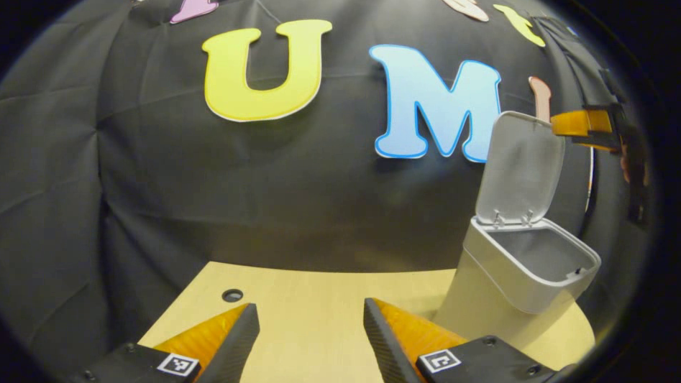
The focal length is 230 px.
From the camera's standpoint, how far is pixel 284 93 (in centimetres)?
47.8

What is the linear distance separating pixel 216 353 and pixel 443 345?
4.07 inches

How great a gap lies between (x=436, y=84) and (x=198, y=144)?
25.04 inches

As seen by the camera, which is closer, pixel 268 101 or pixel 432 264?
pixel 268 101

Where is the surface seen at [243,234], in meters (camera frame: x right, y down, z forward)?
(-0.264, 0.134, 0.573)

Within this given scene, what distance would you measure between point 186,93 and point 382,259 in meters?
0.751

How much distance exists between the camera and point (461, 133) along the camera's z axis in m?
0.512

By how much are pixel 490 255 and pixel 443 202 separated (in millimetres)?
304

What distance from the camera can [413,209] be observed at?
22.04 inches

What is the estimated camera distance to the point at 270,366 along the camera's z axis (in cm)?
30.2

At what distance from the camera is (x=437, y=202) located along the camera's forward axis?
55.4cm

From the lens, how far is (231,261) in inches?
23.61

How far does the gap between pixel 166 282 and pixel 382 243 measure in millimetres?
783

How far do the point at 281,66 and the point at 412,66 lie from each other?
32.6 centimetres

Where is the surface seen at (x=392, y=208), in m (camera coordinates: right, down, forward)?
(0.132, 0.048, 0.559)

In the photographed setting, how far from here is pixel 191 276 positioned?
1.987 ft

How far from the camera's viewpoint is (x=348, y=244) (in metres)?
0.588

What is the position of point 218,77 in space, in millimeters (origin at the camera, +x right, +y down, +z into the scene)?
(-296, -336, 451)

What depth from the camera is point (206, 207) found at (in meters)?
0.546
